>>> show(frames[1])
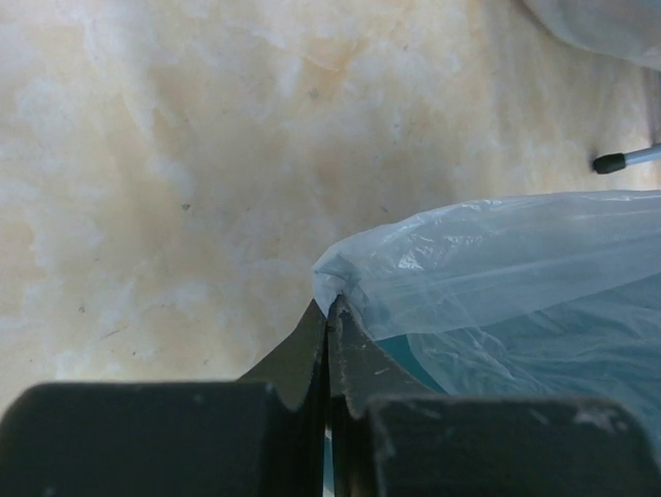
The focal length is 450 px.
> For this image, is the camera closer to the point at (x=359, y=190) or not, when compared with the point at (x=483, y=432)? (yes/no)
No
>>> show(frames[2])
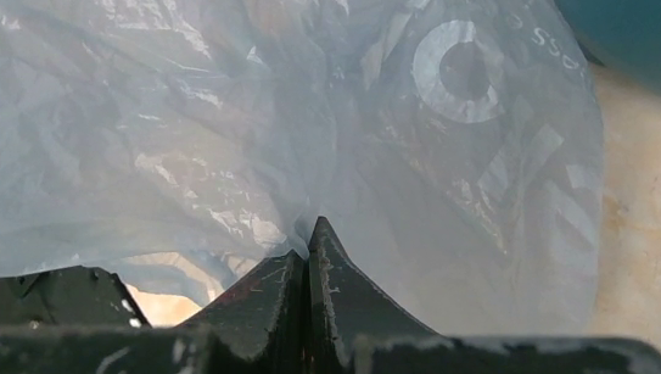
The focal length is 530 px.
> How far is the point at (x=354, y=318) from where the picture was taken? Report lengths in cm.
8.0
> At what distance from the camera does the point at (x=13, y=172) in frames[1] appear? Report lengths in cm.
17.4
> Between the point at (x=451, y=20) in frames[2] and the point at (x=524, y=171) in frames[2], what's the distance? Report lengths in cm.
8.6
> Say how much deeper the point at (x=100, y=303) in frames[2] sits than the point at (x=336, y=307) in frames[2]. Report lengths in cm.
31.6
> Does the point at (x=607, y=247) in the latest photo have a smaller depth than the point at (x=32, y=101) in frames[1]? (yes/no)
No
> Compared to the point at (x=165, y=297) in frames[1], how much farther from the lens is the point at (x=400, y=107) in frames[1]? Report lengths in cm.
8.9
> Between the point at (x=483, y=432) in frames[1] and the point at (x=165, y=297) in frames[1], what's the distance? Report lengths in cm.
19.9
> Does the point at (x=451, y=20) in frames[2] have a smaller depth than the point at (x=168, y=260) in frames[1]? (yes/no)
No
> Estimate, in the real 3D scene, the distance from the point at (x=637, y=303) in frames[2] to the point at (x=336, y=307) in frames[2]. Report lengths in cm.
22.6
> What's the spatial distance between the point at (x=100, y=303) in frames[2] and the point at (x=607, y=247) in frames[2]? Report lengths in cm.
34.6
